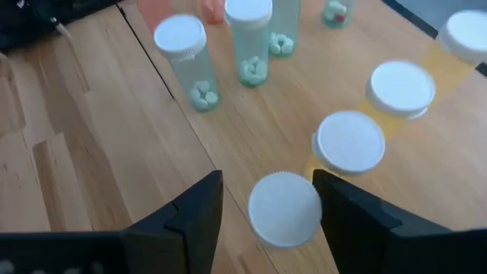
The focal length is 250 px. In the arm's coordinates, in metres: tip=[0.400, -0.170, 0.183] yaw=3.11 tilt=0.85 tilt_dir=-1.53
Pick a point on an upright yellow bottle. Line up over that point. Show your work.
Upright yellow bottle: pixel (287, 209)
Going straight down, the gripper lands at: (270, 231)
Gap right in the picture ≈ 0.005 m
Gap up in the picture ≈ -0.018 m, ignoring height (the point only appears above the landing spot because of the viewpoint)
Picture right, in the arm's axes = (cos(yaw), sin(yaw)) = (cos(3.11), sin(3.11)) = (-1.000, 0.032)
Picture up, in the arm's axes = (-sin(yaw), cos(yaw)) = (-0.032, -1.000)
Move = gap right × picture right + gap up × picture up = 0.005 × (-1.000, 0.032) + (-0.018) × (-0.032, -1.000) = (-0.004, 0.018) m
New position = tip + move = (0.400, -0.170) + (-0.004, 0.018) = (0.396, -0.152) m
Distance to move = √((-0.004)² + 0.018²) = 0.018 m
Lined up to begin with (within 0.02 m)? 0.018 < 0.02, so yes
